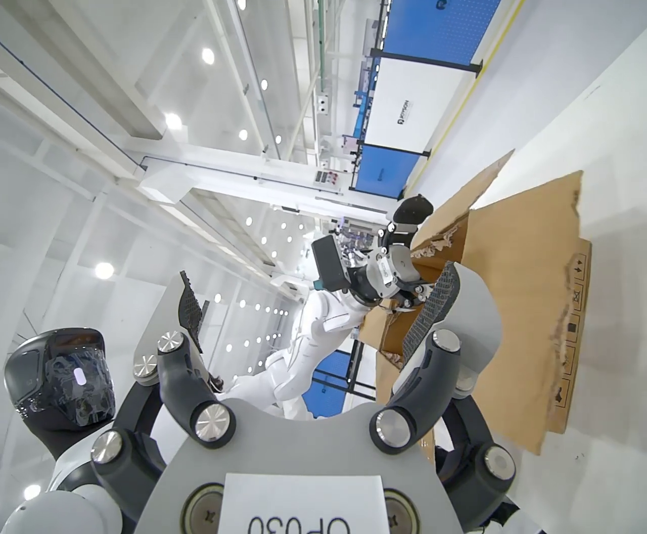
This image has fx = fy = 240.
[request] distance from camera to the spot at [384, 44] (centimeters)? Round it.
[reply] 246cm
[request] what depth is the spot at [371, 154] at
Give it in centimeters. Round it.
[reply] 407cm
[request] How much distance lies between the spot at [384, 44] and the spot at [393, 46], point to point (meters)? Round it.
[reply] 0.09m
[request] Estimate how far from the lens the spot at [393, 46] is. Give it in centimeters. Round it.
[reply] 245cm
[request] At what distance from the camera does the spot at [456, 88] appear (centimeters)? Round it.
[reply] 267cm
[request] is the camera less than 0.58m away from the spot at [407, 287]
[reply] yes
